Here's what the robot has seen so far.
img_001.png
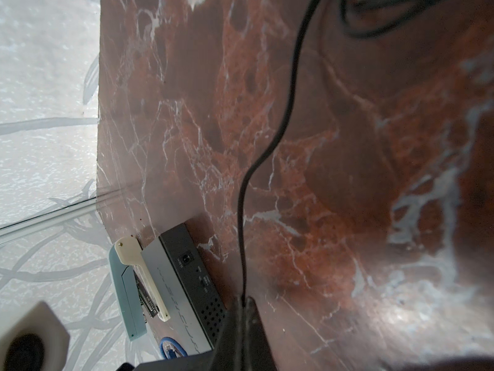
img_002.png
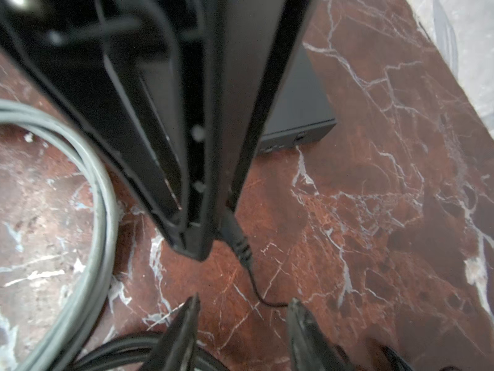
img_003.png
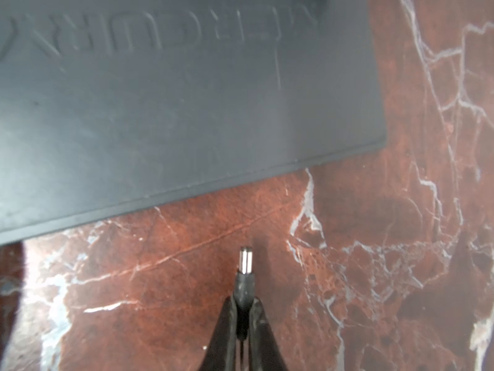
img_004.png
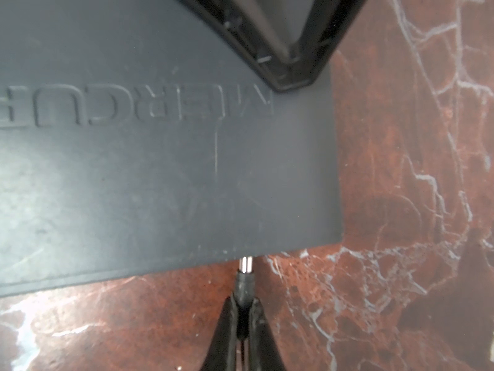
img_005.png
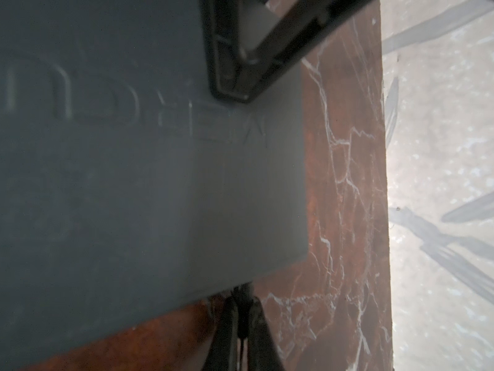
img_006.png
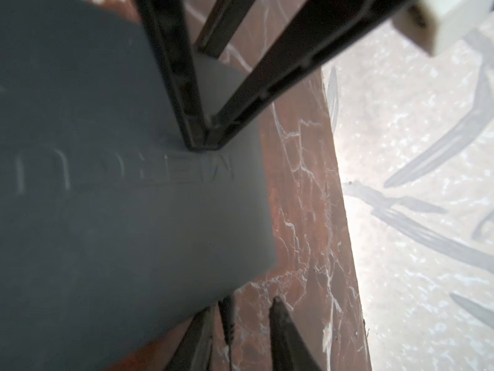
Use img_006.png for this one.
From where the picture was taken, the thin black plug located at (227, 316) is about 9.7 cm away.
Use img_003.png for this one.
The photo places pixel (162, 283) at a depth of 9.3 cm.
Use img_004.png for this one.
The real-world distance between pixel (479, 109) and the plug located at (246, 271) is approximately 16.4 cm.
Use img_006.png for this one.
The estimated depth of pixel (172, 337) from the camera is 9.4 cm.
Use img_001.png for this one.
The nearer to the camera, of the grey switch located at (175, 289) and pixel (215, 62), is pixel (215, 62).
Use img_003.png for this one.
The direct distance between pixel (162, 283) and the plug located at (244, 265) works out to 3.9 cm.
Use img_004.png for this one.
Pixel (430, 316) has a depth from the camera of 12.3 cm.
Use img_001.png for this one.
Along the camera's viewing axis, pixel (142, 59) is 15.9 cm out.
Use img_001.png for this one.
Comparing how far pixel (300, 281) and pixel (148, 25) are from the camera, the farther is pixel (148, 25).
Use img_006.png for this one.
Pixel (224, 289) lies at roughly 8.7 cm from the camera.
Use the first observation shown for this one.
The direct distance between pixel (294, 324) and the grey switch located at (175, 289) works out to 12.0 cm.
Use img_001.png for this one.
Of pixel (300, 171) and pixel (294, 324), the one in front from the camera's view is pixel (300, 171).
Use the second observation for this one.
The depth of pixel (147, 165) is 6.2 cm.
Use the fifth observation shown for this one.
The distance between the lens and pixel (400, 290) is 26.6 cm.
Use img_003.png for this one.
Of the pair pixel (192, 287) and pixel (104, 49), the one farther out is pixel (192, 287).
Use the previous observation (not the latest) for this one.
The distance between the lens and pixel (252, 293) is 9.1 cm.
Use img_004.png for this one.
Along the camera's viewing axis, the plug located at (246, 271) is 8.8 cm out.
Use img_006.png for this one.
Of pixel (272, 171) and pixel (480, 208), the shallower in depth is pixel (272, 171).
